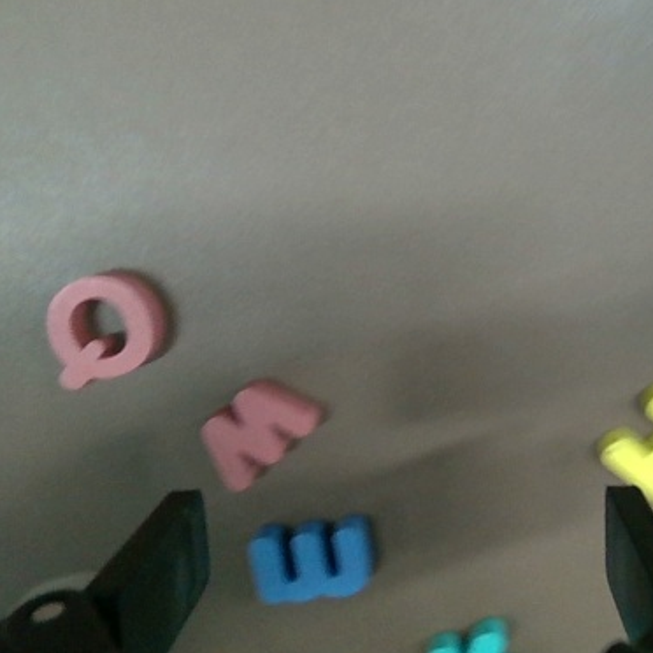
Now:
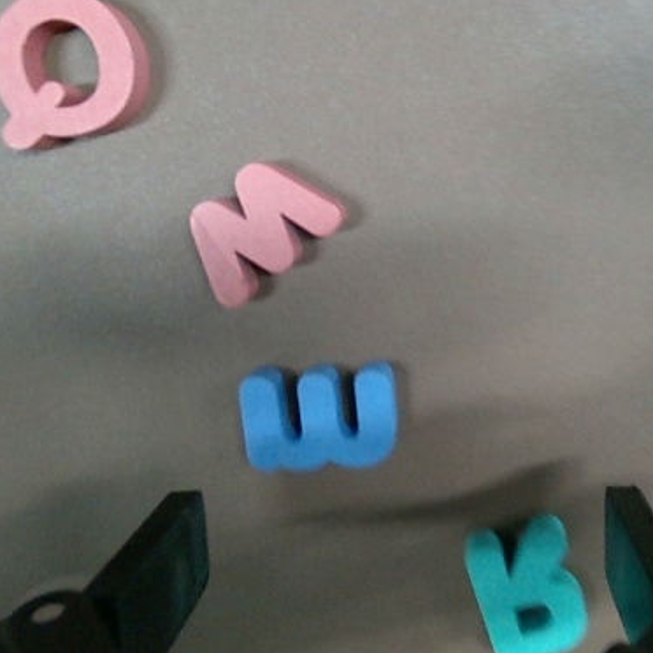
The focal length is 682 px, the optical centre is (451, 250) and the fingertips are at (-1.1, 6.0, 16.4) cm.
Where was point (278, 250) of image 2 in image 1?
[269, 450]
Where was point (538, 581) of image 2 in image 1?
out of view
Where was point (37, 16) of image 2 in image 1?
[79, 297]
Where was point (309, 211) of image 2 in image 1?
[291, 418]
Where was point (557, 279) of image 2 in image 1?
[480, 450]
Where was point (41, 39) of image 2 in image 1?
[84, 309]
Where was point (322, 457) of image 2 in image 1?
[314, 590]
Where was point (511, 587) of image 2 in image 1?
out of view
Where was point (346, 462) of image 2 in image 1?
[333, 593]
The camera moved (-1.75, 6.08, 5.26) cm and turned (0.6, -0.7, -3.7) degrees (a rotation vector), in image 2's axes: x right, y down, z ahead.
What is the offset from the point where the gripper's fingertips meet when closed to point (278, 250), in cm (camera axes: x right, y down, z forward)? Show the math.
In image 1: (269, 450)
Lens distortion: small
Corrected for the turn = (269, 450) rotated by (-0.6, 0.7, 3.7) degrees = (265, 445)
Parallax in y = 445 − 250 = 195 px
Pixels from centre = 445 − 250 = 195 px
Depth = (focal length × move down − pixels from centre × move ahead) ÷ parallax = (682 × 6.08 − 195 × 5.26) ÷ 195 = (4146.56 − 1025.7) ÷ 195 = 3120.86 ÷ 195 = 16.0 cm
Right of the camera = (x − centre x) × depth ÷ focal length = (278 − 451) × 16.0 ÷ 682 = -4.1 cm
Down from the camera = (y − centre y) × depth ÷ focal length = (250 − 250) × 16.0 ÷ 682 = 0.0 cm
From the fingertips = (right, down, depth) − fingertips = (-4.1, 0.0, 16.0) − (-1.1, 6.0, 16.4) = (-3.0, -6.0, -0.4) cm
Between the fingers? no
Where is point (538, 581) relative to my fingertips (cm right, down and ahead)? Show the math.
In image 1: out of view, so can't triangulate
Estimated depth ≈ 17.0 cm
Right of the camera = (x − centre x) × depth ÷ focal length = (538 − 451) × 17.0 ÷ 682 = 2.2 cm
Down from the camera = (y − centre y) × depth ÷ focal length = (581 − 250) × 17.0 ÷ 682 = 8.3 cm
From the fingertips = (right, down, depth) − fingertips = (2.2, 8.3, 17.0) − (-1.1, 6.0, 16.4) = (3.3, 2.3, 0.6) cm
Between the fingers? no
